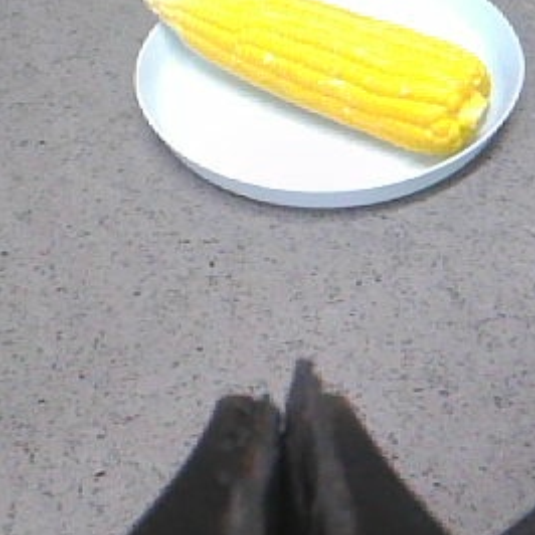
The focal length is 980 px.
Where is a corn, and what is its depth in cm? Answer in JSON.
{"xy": [403, 85], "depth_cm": 41.8}
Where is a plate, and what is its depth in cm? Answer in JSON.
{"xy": [274, 153], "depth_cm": 44.8}
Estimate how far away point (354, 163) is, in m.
0.440
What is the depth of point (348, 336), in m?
0.378
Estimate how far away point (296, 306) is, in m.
0.391
